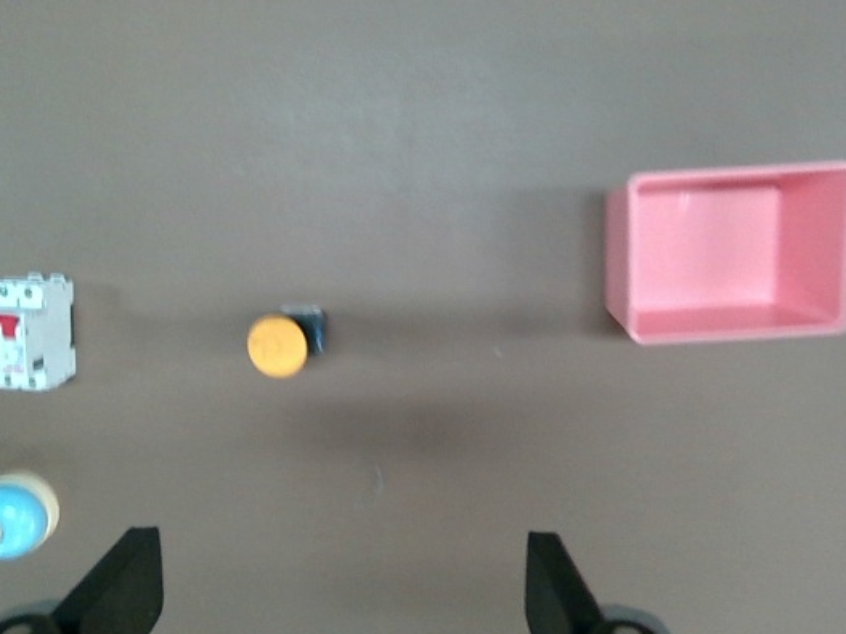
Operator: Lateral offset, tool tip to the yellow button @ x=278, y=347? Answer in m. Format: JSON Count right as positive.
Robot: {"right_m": -0.059}
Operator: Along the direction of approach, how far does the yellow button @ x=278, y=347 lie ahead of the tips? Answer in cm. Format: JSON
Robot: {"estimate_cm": 24.1}
